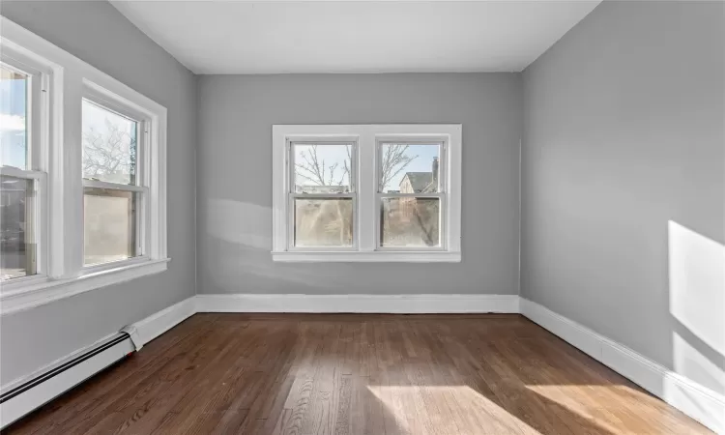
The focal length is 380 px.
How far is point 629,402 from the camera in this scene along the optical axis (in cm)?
224

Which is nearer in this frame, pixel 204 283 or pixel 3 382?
pixel 3 382

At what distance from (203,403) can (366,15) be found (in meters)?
2.92

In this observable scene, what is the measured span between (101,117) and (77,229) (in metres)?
0.92

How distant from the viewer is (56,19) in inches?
91.7

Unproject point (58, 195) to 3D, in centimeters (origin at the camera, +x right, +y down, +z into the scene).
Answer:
(-189, -14, 236)

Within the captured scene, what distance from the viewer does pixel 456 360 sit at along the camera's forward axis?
9.43 feet

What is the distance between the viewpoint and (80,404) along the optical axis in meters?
2.19

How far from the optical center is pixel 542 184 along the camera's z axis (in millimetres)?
3740

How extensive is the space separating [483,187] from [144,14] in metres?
3.51

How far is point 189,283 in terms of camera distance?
4102 millimetres

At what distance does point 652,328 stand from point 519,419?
1.11m

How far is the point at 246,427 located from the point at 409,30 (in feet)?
10.1

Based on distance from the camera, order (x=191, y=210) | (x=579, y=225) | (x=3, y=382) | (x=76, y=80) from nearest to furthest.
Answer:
1. (x=3, y=382)
2. (x=76, y=80)
3. (x=579, y=225)
4. (x=191, y=210)

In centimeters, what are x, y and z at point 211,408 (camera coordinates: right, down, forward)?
(-86, 108, 216)

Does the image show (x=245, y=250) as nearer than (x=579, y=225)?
No

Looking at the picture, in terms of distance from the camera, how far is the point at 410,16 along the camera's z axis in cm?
298

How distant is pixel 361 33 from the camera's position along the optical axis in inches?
128

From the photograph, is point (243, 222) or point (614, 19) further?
point (243, 222)

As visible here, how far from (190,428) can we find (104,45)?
2.67 meters

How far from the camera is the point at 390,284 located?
421 centimetres

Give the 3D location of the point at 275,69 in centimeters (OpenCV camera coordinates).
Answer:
(-92, -158, 405)

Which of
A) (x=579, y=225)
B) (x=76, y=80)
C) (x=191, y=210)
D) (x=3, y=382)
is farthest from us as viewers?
(x=191, y=210)
